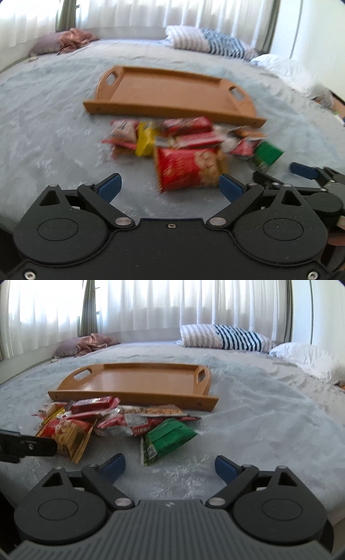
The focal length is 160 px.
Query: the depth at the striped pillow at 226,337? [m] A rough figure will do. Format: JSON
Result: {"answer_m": 1.16}
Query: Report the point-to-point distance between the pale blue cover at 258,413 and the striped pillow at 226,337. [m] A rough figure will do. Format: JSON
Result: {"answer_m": 1.16}
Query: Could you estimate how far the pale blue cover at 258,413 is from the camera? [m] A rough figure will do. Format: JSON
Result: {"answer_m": 0.25}
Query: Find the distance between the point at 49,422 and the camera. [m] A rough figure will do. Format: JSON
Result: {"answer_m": 0.17}
